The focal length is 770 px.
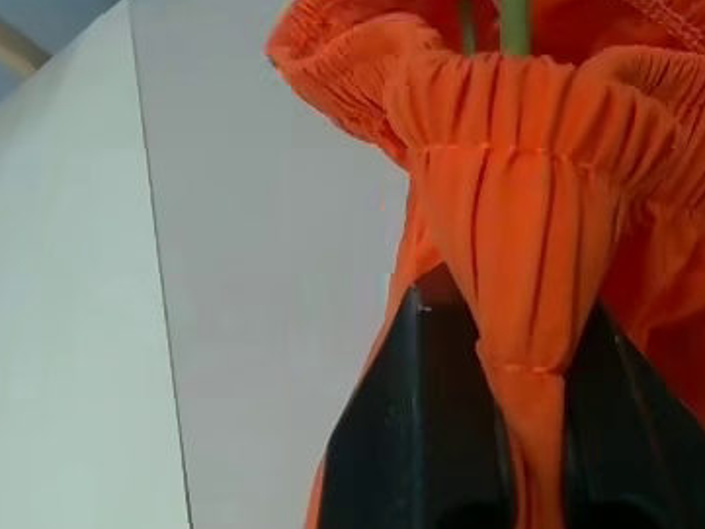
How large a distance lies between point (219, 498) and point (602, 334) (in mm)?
318

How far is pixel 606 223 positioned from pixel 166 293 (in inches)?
16.15

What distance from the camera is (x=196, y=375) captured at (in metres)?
0.407

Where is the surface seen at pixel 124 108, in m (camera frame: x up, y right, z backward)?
(0.118, -0.171, -0.593)

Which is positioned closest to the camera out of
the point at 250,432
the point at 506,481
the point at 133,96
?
the point at 506,481

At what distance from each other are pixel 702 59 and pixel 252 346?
0.329m

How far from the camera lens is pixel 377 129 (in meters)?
0.090

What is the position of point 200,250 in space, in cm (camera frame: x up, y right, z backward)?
(0.8, -8.7, -45.5)

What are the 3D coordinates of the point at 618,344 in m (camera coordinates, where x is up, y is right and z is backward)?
(-0.007, 0.024, -0.067)

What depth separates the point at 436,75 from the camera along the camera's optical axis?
6.7 cm

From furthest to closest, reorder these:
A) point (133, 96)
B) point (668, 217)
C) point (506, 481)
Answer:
point (133, 96), point (668, 217), point (506, 481)

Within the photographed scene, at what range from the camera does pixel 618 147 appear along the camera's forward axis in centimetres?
6.5

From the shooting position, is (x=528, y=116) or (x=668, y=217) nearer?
(x=528, y=116)

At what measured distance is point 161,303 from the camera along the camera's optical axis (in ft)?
1.482

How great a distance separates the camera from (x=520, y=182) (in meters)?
0.065

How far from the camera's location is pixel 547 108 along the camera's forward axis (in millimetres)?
64

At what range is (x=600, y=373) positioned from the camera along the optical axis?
0.211 ft

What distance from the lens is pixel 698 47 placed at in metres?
0.098

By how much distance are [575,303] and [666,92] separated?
1.20 inches

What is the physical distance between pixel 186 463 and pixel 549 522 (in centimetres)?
34.3

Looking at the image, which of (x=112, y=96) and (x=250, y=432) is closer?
(x=250, y=432)
